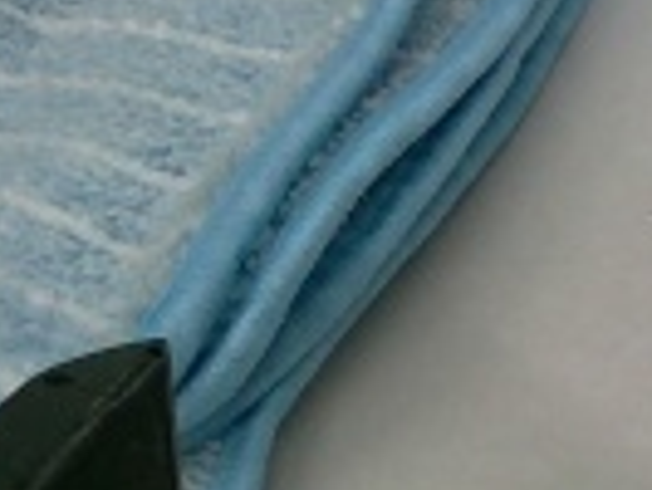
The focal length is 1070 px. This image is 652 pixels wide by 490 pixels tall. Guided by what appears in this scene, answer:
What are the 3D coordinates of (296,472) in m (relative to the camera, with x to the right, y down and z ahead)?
(-0.004, 0.034, 0.160)

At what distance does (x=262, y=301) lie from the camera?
15.4cm

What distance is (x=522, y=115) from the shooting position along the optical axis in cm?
19.2

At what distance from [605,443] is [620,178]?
1.98 inches

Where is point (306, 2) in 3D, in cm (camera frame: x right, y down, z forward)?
(-0.2, -4.1, 19.0)

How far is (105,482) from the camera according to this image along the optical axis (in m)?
0.083

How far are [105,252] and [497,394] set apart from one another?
0.215 feet

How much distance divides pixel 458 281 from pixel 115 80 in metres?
0.073

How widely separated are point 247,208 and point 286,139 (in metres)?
0.013

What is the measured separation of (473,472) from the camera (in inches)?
5.87

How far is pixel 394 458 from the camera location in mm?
155

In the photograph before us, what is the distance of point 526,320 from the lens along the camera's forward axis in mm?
163

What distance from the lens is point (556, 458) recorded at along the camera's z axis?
0.479 feet

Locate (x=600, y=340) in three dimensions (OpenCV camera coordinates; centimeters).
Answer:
(4.1, 1.4, 15.6)

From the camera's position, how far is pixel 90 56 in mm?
206

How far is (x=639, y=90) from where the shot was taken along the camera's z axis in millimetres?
186
